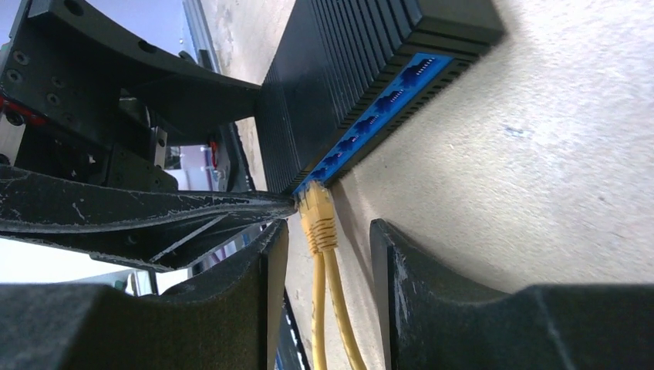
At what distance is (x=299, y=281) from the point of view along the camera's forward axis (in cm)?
25.4

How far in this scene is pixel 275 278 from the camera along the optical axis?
4.19 inches

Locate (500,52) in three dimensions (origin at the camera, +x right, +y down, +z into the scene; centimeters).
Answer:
(4.6, -3.8, 9.2)

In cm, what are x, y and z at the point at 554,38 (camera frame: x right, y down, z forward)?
(5.3, -3.6, 8.0)

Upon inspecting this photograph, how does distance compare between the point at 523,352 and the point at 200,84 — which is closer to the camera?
the point at 523,352

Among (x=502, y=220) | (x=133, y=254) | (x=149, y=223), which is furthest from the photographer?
(x=133, y=254)

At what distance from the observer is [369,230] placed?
0.491 feet

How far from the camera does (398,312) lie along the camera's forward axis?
87 millimetres

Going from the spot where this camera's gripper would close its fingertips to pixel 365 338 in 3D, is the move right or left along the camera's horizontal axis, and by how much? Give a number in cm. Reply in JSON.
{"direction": "right", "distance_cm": 1.9}

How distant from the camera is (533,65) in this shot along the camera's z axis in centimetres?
8.5

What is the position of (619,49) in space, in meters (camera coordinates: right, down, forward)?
(0.060, -0.029, 0.069)

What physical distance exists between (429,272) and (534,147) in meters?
0.043

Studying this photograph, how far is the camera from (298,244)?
0.808 ft

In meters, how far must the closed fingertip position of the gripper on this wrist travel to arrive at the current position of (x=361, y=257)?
0.029

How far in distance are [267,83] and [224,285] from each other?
0.133m

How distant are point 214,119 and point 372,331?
159 mm

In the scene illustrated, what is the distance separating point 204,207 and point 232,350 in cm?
10.5

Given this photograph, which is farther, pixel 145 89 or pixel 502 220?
pixel 145 89

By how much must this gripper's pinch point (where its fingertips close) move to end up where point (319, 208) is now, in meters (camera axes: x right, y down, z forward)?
(-0.005, -0.017, 0.014)

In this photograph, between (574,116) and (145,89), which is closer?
(574,116)

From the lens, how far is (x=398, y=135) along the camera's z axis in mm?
134

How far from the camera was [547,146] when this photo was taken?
0.084 metres

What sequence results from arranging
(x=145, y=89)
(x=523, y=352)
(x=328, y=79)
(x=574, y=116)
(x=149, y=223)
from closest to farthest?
(x=523, y=352) → (x=574, y=116) → (x=328, y=79) → (x=149, y=223) → (x=145, y=89)

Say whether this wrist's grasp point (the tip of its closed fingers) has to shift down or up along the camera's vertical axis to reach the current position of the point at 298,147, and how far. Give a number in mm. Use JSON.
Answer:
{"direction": "up", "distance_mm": 45}

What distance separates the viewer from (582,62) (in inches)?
2.96

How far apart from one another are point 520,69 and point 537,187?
0.032m
